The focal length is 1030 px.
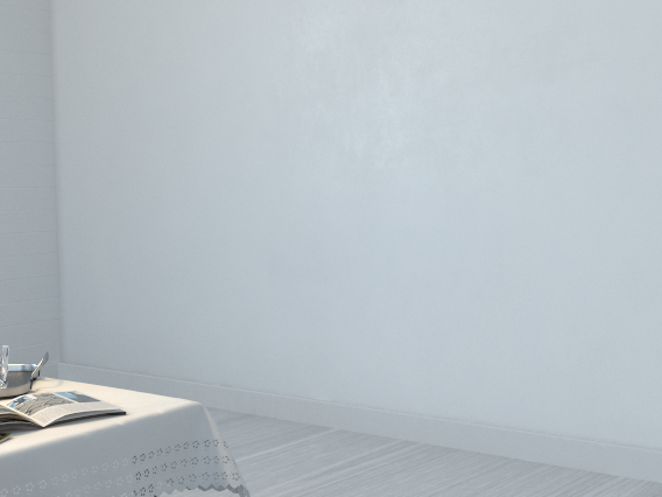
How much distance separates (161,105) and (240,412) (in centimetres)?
187

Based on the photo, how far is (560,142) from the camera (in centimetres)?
458

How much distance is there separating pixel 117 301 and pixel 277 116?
1.76 metres

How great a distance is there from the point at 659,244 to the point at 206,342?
271cm

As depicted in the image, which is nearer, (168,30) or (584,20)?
(584,20)

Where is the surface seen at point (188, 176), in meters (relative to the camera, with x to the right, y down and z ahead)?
(-0.84, -0.42, 6.03)

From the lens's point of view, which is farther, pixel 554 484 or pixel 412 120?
pixel 412 120

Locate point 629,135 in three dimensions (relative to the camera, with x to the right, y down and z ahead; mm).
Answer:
(1243, -472, 4389)

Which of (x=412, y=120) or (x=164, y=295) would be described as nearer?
(x=412, y=120)

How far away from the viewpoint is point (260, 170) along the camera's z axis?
5674mm

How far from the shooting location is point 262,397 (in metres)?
5.74

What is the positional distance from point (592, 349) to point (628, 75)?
1.17 metres

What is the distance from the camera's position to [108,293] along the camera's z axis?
6541 mm

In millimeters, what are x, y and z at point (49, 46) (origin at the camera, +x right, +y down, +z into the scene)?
(-1887, -1355, 6764)

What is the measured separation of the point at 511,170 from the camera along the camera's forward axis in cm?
474

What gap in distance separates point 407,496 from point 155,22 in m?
3.30

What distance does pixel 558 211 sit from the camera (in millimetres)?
4610

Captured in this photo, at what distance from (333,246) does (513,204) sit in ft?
3.47

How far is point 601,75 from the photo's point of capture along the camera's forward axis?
4444mm

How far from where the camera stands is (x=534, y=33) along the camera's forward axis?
182 inches

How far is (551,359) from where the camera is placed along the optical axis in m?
4.68

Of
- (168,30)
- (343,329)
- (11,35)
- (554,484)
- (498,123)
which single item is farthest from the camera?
(11,35)

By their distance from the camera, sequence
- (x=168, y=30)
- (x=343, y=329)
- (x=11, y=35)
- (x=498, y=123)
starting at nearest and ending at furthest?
(x=498, y=123)
(x=343, y=329)
(x=168, y=30)
(x=11, y=35)
